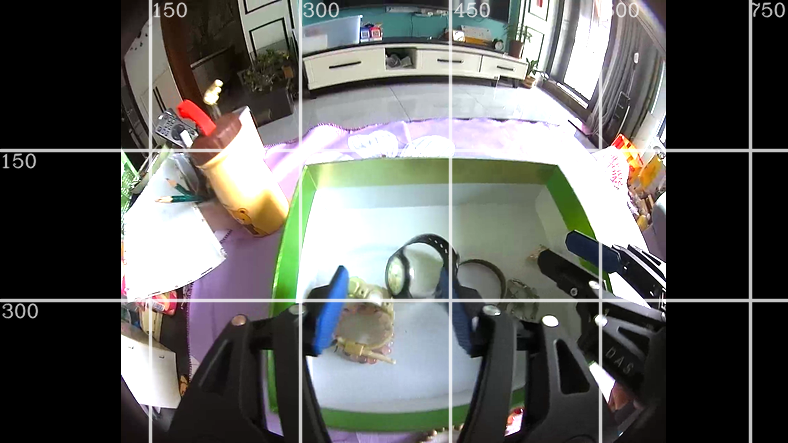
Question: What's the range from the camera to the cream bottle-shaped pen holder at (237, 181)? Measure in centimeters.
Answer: 15.8

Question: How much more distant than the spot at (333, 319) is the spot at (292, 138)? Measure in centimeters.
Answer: 102.6

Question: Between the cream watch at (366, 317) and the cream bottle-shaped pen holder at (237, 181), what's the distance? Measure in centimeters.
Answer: 17.6

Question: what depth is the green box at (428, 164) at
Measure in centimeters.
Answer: 18.6

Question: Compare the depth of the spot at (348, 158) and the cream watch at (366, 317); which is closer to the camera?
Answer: cream watch at (366, 317)

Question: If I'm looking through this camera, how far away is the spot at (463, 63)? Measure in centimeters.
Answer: 134.2

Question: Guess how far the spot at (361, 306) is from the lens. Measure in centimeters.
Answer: 17.2

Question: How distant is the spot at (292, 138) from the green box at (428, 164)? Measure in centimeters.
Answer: 120.4

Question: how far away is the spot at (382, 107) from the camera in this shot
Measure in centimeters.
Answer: 125.3

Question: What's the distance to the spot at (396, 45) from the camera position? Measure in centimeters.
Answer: 116.9

